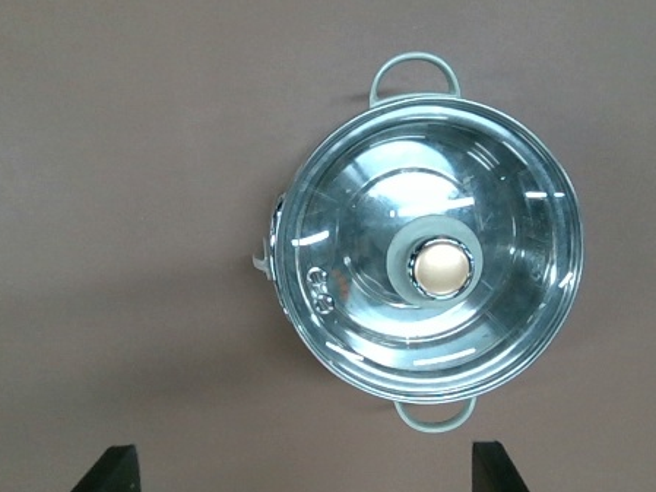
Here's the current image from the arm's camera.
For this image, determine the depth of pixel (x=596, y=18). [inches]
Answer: around 20.9 in
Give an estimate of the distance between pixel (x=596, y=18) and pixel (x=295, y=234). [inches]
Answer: around 14.2 in
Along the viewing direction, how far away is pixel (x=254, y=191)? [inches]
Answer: around 22.2 in
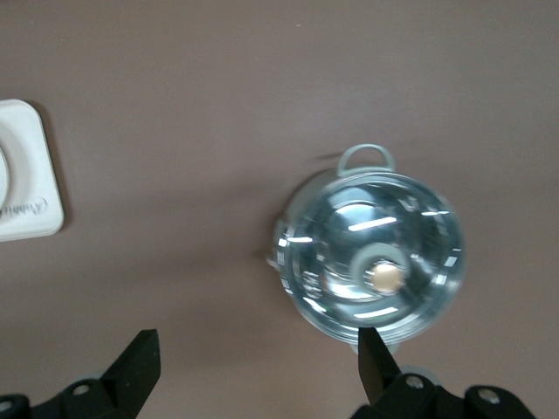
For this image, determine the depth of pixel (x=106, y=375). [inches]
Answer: around 4.5 in
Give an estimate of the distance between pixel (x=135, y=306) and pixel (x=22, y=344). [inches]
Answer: around 9.1 in
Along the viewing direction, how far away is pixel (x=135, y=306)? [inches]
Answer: around 23.9 in
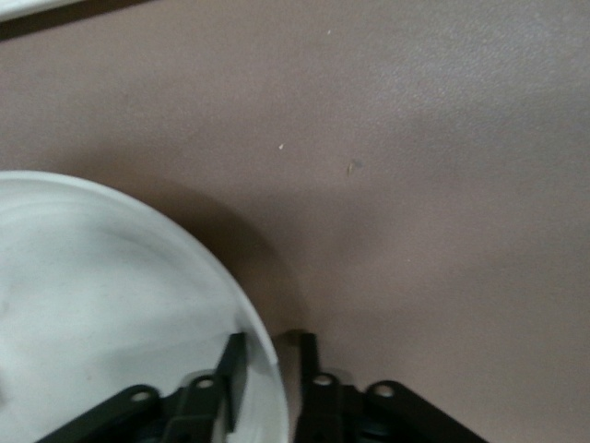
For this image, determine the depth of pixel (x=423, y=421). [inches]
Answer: around 3.7 in
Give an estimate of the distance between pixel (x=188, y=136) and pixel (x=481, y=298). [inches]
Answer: around 5.5 in
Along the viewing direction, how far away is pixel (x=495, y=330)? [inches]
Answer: around 6.0 in
